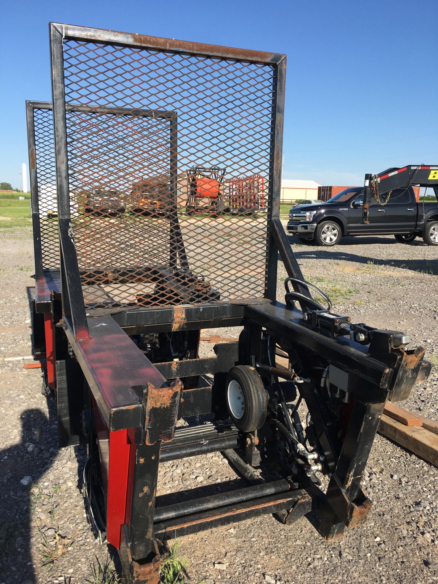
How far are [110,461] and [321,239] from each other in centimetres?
1433

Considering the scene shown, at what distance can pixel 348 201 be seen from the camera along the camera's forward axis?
14.9m

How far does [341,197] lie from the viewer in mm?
15453

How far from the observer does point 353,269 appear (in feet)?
37.4

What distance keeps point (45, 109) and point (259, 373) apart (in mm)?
3758

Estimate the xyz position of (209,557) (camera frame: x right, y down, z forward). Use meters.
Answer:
(-0.05, 1.30, 2.28)

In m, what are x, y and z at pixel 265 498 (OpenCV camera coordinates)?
(0.24, 1.05, 2.36)

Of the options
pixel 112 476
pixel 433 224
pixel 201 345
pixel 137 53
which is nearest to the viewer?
pixel 112 476

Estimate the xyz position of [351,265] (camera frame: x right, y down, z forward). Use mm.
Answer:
(3419, -688, 12031)

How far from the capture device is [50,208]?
219 inches

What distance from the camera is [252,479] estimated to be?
9.23 feet

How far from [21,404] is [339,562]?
9.44 feet

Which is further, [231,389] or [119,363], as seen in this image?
[231,389]

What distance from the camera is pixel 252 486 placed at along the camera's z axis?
2.48m

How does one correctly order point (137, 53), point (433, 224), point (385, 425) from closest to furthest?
point (137, 53) → point (385, 425) → point (433, 224)

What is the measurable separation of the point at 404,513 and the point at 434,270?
9763 mm

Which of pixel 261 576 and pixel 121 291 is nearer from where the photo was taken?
pixel 261 576

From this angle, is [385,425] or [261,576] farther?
[385,425]

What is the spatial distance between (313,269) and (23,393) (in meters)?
8.24

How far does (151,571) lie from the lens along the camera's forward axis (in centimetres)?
192

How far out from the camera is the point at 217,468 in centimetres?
316

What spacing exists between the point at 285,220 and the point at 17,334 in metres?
21.9

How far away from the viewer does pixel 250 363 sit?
3.12 meters
